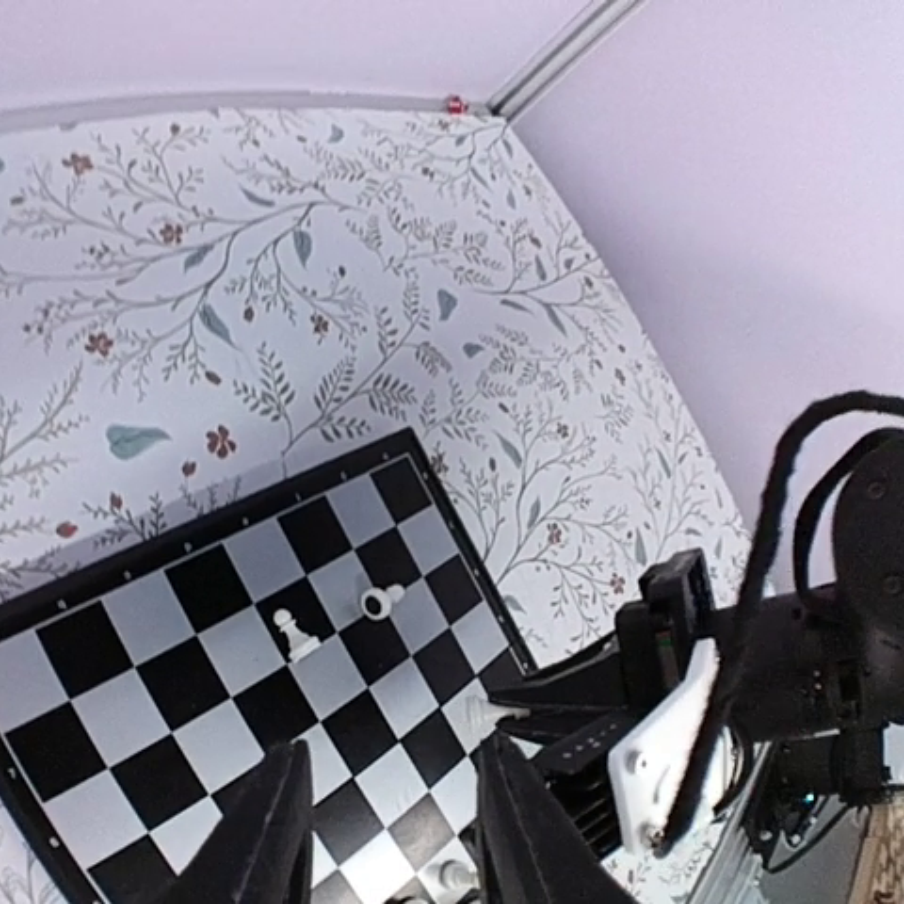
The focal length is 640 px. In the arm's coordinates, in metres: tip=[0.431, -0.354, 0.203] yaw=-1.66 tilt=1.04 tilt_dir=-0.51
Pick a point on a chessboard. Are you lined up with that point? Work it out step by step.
Chessboard: pixel (117, 695)
Spot straight below the gripper: (138, 738)
Gap right in the image ~ -0.011 m
Gap up in the image ~ 0.017 m
Image right, in the arm's axes = (cos(yaw), sin(yaw)) = (cos(-1.66), sin(-1.66)) = (-0.089, -0.996)
Image up, in the arm's axes = (-sin(yaw), cos(yaw)) = (0.996, -0.089)
Move = gap right * image right + gap up * image up = -0.011 * (-0.089, -0.996) + 0.017 * (0.996, -0.089) = (0.018, 0.009) m
Target = tip + move = (0.431, -0.354) + (0.018, 0.009) = (0.449, -0.345) m
Length of the move = sqrt(0.018**2 + 0.009**2) = 0.02012 m
Lined up (within 0.02 m)? 0.02012 >= 0.02, so no
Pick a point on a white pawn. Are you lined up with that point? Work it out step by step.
White pawn: pixel (300, 645)
Spot straight below the gripper: (138, 738)
Gap right in the image ~ 0.067 m
Gap up in the image ~ 0.048 m
Image right, in the arm's axes = (cos(yaw), sin(yaw)) = (cos(-1.66), sin(-1.66)) = (-0.089, -0.996)
Image up, in the arm's axes = (-sin(yaw), cos(yaw)) = (0.996, -0.089)
Move = gap right * image right + gap up * image up = 0.067 * (-0.089, -0.996) + 0.048 * (0.996, -0.089) = (0.042, -0.071) m
Target = tip + move = (0.431, -0.354) + (0.042, -0.071) = (0.473, -0.425) m
Length of the move = sqrt(0.042**2 + (-0.071)**2) = 0.082 m
Lined up (within 0.02 m)? 0.082 >= 0.02, so no
